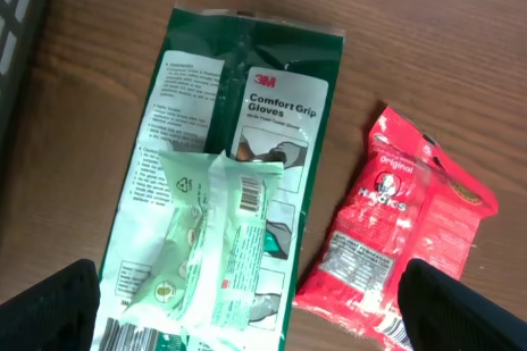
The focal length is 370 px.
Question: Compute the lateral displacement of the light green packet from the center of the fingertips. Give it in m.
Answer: 0.030 m left.

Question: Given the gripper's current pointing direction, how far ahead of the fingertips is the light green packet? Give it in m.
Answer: The light green packet is 0.085 m ahead.

